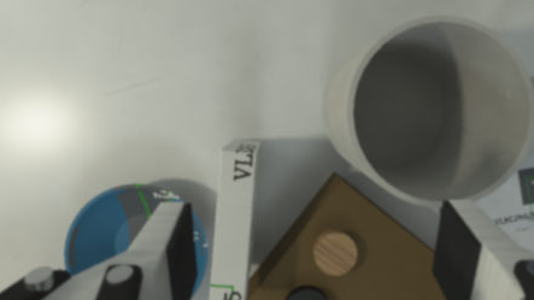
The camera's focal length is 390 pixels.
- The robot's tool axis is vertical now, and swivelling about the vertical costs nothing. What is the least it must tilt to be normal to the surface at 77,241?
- around 43°
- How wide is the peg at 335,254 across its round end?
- around 3 centimeters
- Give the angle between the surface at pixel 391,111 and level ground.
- around 0°
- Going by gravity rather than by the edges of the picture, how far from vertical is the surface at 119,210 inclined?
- around 52°
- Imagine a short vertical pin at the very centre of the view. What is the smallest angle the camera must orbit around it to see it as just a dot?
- around 7°
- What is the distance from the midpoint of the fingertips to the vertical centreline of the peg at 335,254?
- around 6 centimeters
